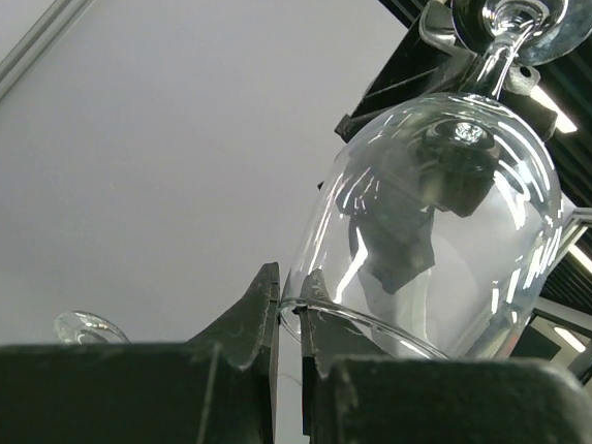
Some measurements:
1. Is the surface at (230, 123) out past 60 inches from the camera? Answer yes or no.
No.
2. what depth is the surface at (310, 325) at
~3.6 inches.
3. Camera-to-surface at (192, 277) range?
~31.0 inches.
4. The surface at (97, 303) — depth?
~30.2 inches.
5. Camera-to-surface at (74, 98) range?
~28.9 inches.
6. Estimate how far the surface at (192, 277) lies from the surface at (258, 56) in the physical scene.
~17.6 inches.
7. What's the camera's distance to the surface at (177, 274)?
~30.9 inches.
